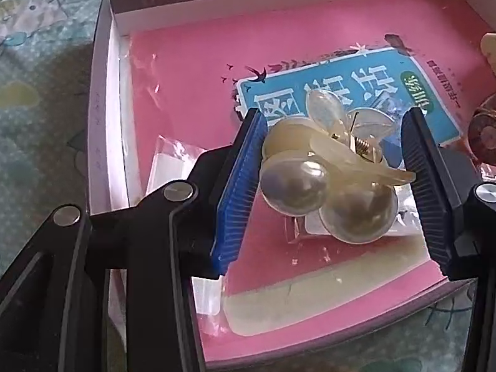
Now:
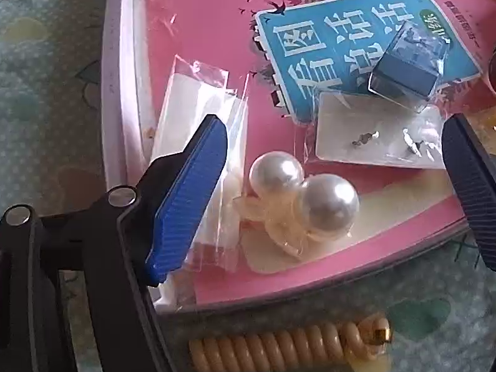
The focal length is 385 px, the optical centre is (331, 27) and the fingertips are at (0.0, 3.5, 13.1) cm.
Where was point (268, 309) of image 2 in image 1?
[247, 368]
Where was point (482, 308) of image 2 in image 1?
[453, 365]
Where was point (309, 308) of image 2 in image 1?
[286, 368]
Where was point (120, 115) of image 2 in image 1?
[107, 185]
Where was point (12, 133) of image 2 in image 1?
[10, 197]
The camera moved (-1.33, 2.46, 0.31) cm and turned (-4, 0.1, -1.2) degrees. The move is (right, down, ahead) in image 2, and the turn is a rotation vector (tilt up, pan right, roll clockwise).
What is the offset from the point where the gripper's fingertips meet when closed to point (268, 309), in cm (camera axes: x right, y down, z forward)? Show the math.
Match in image 1: (247, 368)
Lens distortion: too large to triangulate
Depth ~ 11.5 cm
Right of the camera ~ -2.4 cm
Down from the camera ~ 10.6 cm
From the fingertips = (right, down, depth) - fingertips = (-2.4, 10.6, 11.5) - (0.0, 3.5, 13.1) = (-2.4, 7.1, -1.6) cm
Would closing now pinch that exact spot? no
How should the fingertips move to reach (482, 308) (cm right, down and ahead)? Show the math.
Match in image 1: (453, 365)
Lens distortion: large, but it has little effect on this depth
With the camera's turn undone = (453, 365) rotated by (4, -0.1, 1.2) degrees = (439, 322)
Parallax in x = 439 - 482 = -43 px
Pixels from centre = 439 - 331 = 108 px
Depth = (focal length * move right - pixels from centre * move ahead) / parallax = (385 * (-1.33) - 108 * 0.31) / (-43) = (-512.05 - 33.48) / (-43) = -545.53 / (-43) = 12.7 cm
Right of the camera ~ 6.7 cm
Down from the camera ~ 12.4 cm
From the fingertips = (right, down, depth) - fingertips = (6.7, 12.4, 12.7) - (0.0, 3.5, 13.1) = (6.7, 8.9, -0.4) cm
Would closing now pinch that exact spot? no
